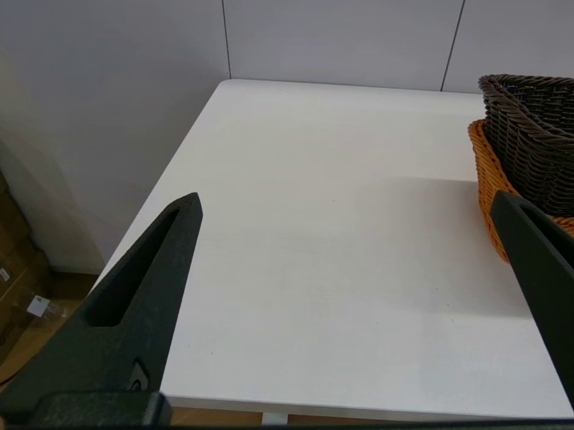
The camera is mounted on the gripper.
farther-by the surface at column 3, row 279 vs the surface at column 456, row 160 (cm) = 46.9
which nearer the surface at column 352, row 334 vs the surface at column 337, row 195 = surface at column 352, row 334
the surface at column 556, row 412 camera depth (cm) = 26.7
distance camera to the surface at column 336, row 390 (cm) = 28.6
